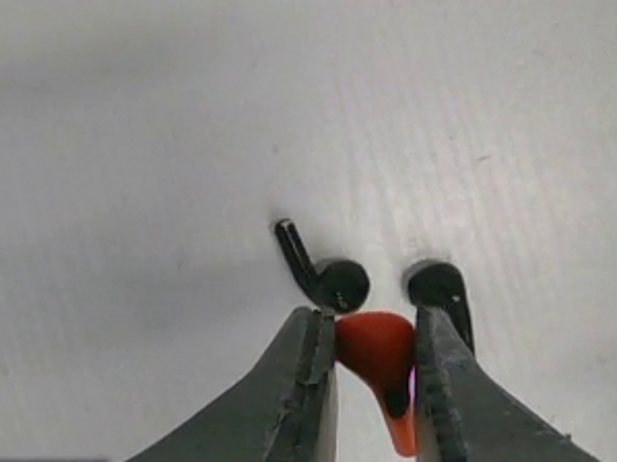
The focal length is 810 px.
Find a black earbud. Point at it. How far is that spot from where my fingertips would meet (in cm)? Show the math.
Where the fingertips would meet: pixel (376, 329), depth ≈ 14.9 cm
Black earbud: pixel (337, 285), depth ≈ 22.9 cm
Ahead = object depth − fingertip depth = 22.9 − 14.9 = 8.0 cm
Right of the fingertips ≈ -1.1 cm
Down from the fingertips ≈ -0.3 cm
Straight-line distance = √(ahead² + right² + down²) = √(8.0² + (-1.1)² + (-0.3)²) = 8.1 cm
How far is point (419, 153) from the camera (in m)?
0.234
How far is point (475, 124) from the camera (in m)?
0.236
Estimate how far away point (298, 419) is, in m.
0.095
